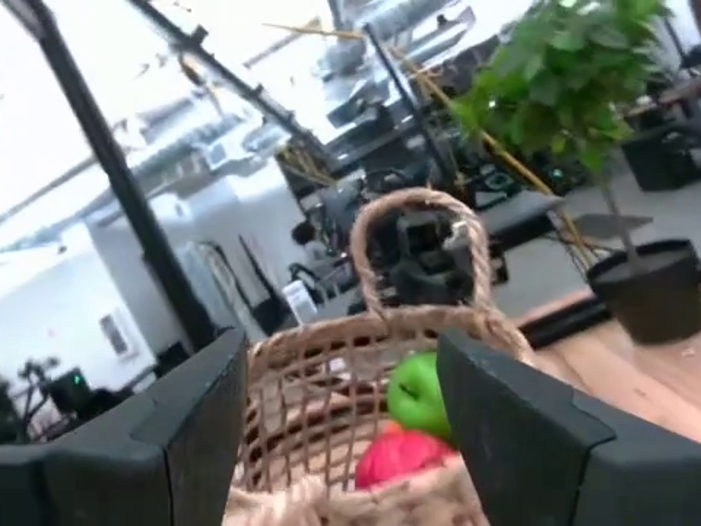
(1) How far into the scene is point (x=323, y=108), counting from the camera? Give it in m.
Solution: The depth is 4.467m.
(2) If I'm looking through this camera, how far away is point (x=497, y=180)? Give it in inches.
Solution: Depth: 61.1in.
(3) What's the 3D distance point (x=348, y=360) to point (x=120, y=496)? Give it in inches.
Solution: Somewhere around 17.4in.
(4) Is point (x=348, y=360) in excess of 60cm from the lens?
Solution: No.
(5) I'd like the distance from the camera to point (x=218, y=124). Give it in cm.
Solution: The camera is 438.7cm from point (x=218, y=124).
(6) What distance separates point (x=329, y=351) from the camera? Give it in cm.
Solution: About 47.6cm.
